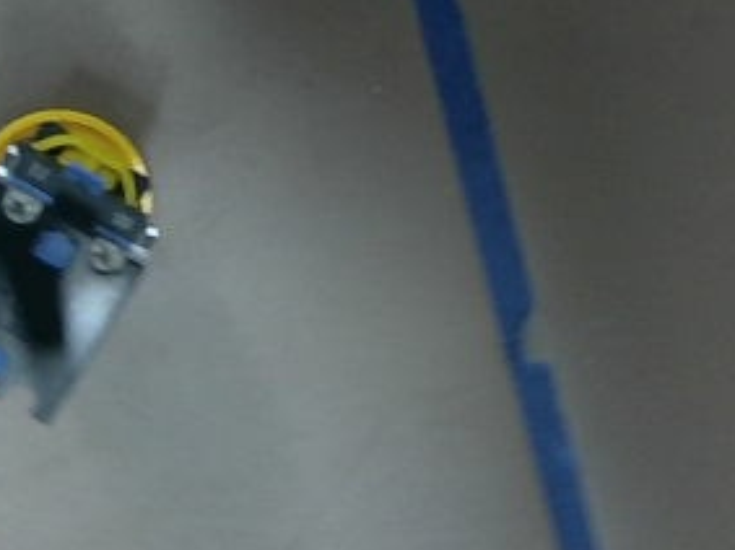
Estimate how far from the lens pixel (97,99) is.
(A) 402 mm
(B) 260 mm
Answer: B
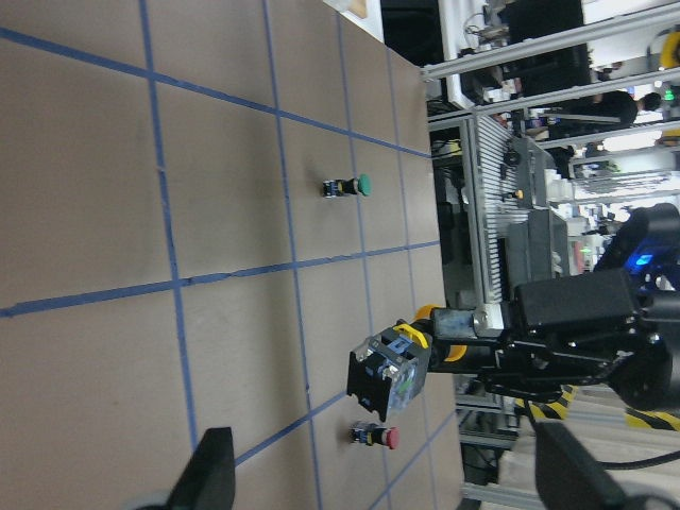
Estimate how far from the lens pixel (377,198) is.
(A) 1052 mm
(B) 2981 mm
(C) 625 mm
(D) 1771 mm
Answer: A
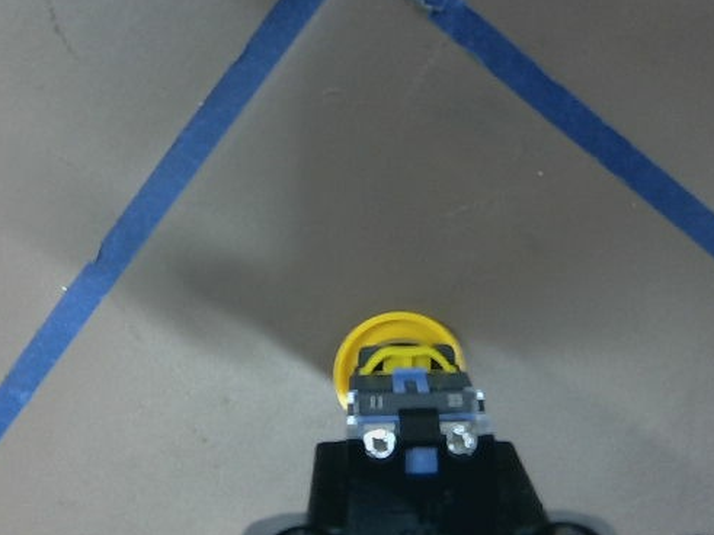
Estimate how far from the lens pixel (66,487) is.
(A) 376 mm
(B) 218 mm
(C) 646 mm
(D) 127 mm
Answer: B
